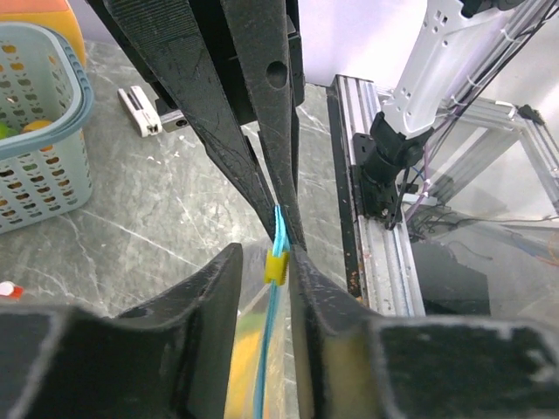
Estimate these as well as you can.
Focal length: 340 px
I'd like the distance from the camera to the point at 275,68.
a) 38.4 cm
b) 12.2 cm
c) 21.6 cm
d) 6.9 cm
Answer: b) 12.2 cm
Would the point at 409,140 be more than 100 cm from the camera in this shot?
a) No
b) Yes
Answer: a) No
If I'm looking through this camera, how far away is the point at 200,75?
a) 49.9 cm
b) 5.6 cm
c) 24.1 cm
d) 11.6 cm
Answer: d) 11.6 cm
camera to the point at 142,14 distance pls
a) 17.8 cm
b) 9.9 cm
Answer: b) 9.9 cm
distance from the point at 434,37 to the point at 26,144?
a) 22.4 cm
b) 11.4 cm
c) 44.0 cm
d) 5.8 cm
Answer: c) 44.0 cm
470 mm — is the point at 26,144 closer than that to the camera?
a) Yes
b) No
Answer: a) Yes
